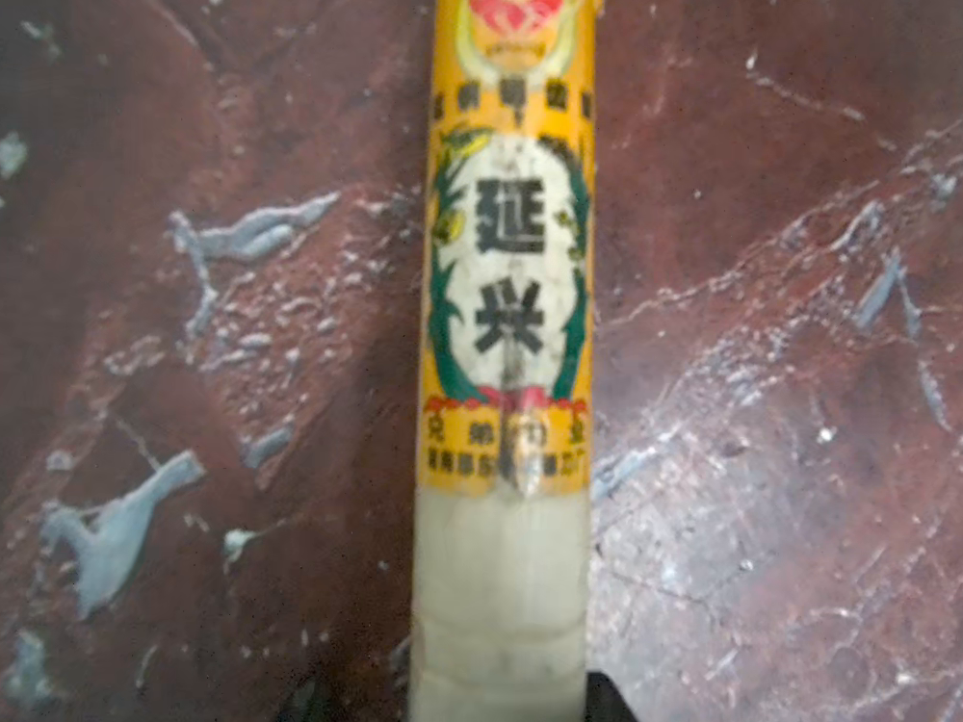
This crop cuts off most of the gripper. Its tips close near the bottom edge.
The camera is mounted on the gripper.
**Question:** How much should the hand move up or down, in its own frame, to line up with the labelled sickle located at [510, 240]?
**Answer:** Up: 62 mm

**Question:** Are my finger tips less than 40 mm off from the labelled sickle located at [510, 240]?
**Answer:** No

